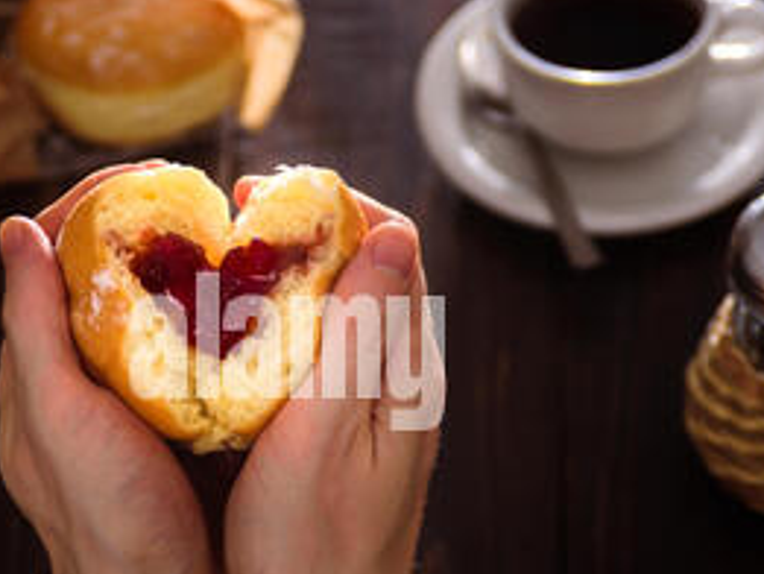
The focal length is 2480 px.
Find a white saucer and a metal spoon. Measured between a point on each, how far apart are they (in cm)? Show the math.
White saucer: at (610, 180), depth ≈ 98.5 cm
Metal spoon: at (537, 147), depth ≈ 99.3 cm
Gap in the image plane ≈ 3.1 cm
Depth gap = 99.3 - 98.5 = 0.8 cm
Straight-line distance = sqrt(gap in the image plane^2 + depth gap^2) = sqrt(3.1^2 + 0.8^2) = 3.2 cm
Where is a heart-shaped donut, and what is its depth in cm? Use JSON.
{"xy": [206, 294], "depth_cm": 79.5}
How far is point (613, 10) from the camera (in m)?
0.980
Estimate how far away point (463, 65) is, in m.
1.008
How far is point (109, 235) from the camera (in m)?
0.797
